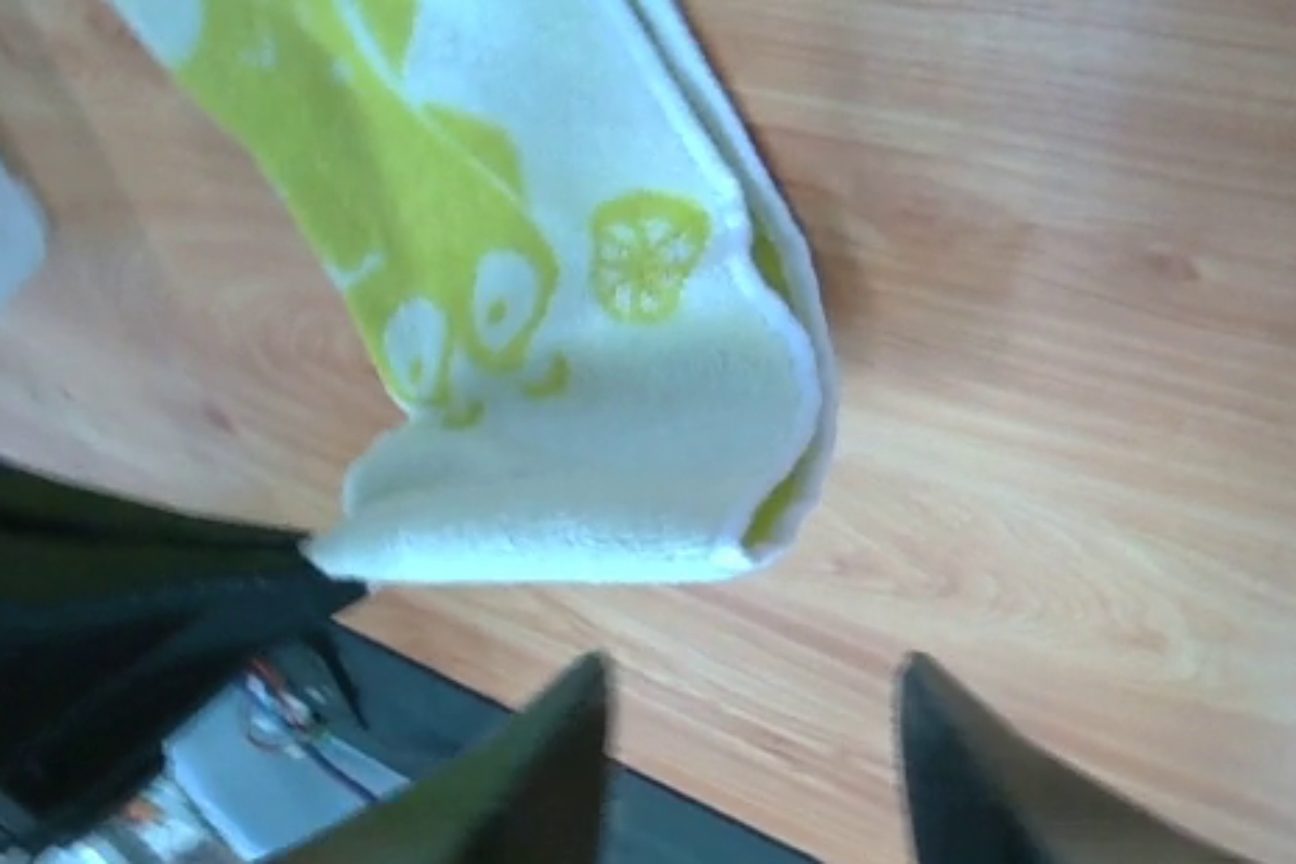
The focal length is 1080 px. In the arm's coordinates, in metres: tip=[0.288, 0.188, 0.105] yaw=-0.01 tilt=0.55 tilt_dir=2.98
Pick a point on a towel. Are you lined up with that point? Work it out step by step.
Towel: at (452, 59)
Going straight down, the gripper lands at: (1010, 347)
Gap right in the picture ≈ -0.117 m
Gap up in the picture ≈ 0.036 m
Picture right, in the arm's axes = (cos(yaw), sin(yaw)) = (cos(-0.01), sin(-0.01)) = (1.000, -0.010)
Picture up, in the arm's axes = (-sin(yaw), cos(yaw)) = (0.010, 1.000)
Move = gap right · picture right + gap up · picture up = -0.117 · (1.000, -0.010) + 0.036 · (0.010, 1.000) = (-0.117, 0.037) m
Goal = tip + move = (0.288, 0.188) + (-0.117, 0.037) = (0.171, 0.225) m
Length of the move = √((-0.117)² + 0.037²) = 0.123 m
Lined up (within 0.02 m)? 0.123 ≥ 0.02, so no
